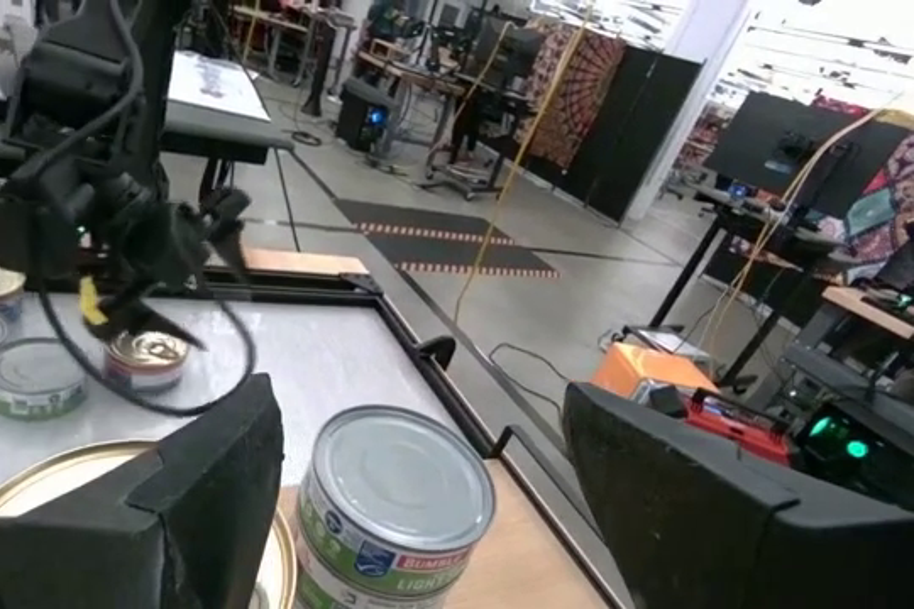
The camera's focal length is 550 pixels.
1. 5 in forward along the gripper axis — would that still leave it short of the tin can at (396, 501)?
no
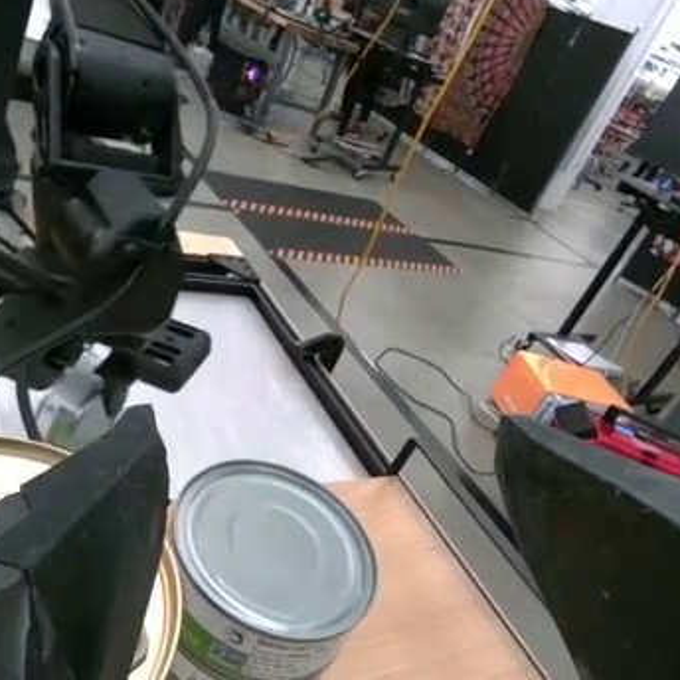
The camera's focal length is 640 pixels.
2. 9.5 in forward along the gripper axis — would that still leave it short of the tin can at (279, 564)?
no
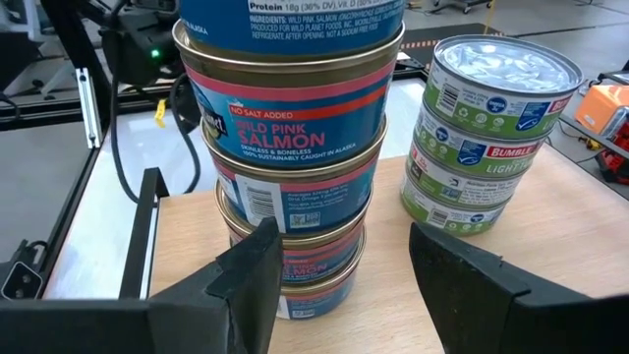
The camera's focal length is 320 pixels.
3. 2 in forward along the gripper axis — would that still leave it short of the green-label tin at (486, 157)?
yes
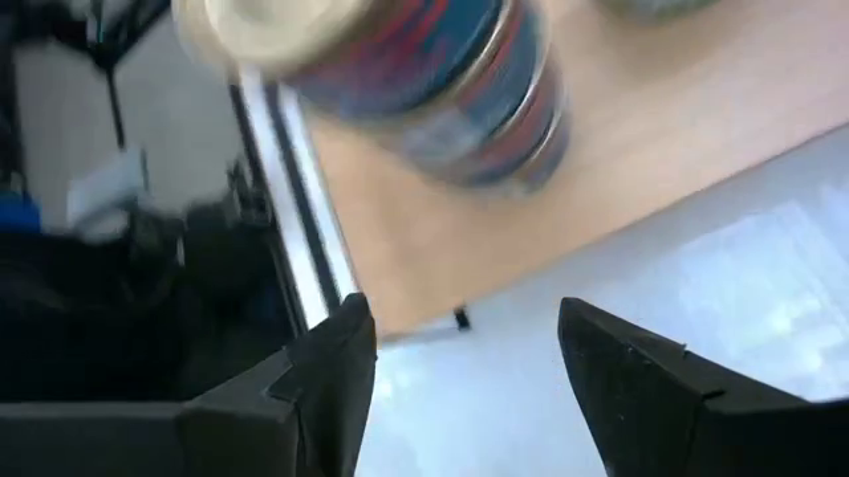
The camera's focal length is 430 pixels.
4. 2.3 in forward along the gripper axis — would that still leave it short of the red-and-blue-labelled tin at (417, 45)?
no
